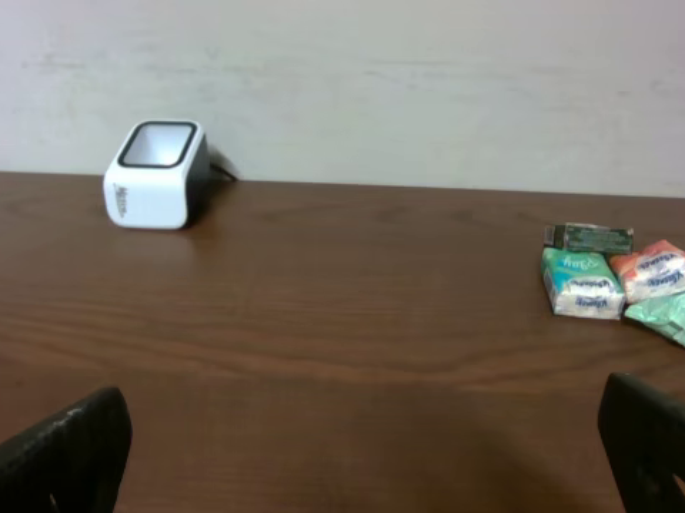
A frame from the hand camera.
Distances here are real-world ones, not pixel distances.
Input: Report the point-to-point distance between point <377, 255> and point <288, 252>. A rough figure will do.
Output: 90 mm
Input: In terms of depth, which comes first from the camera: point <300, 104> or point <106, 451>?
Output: point <106, 451>
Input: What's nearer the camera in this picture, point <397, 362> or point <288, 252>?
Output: point <397, 362>
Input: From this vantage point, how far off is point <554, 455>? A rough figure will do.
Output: 275 mm
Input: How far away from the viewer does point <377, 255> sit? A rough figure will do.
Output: 471 mm
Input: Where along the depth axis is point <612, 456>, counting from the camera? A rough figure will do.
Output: 91 mm
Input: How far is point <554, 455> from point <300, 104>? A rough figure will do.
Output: 459 mm
